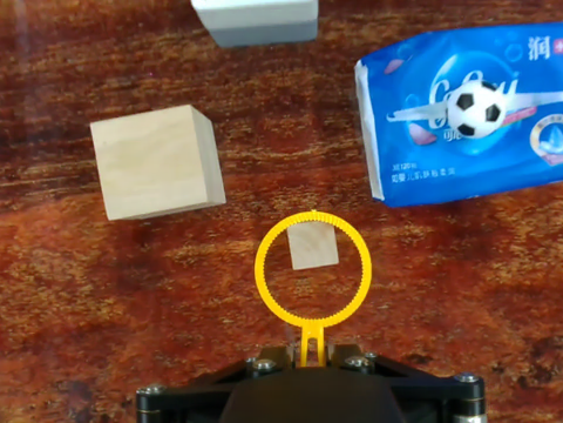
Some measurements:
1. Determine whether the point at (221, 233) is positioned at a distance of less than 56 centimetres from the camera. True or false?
True
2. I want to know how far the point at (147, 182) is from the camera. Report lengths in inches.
12.7
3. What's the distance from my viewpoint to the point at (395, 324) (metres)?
0.370
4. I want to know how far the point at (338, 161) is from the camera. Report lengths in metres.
0.374
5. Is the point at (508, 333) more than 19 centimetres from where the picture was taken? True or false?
True
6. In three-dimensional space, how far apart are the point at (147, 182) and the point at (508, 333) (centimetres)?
26.4
